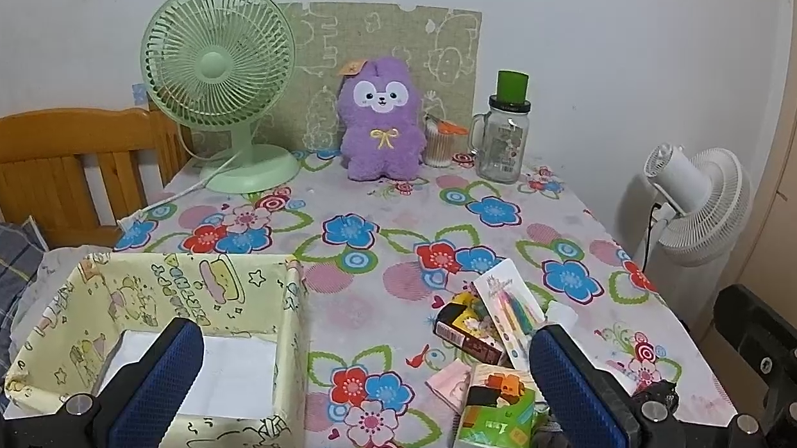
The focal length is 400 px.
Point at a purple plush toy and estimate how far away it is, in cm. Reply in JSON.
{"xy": [379, 100], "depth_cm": 63.0}
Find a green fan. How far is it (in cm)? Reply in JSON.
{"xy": [218, 45], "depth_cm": 45.6}
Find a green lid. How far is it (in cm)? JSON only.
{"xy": [511, 89], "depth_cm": 58.6}
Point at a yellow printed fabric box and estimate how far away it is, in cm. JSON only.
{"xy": [236, 430], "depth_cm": 16.9}
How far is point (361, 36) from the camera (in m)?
0.667
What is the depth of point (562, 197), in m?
0.613
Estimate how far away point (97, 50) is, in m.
0.631
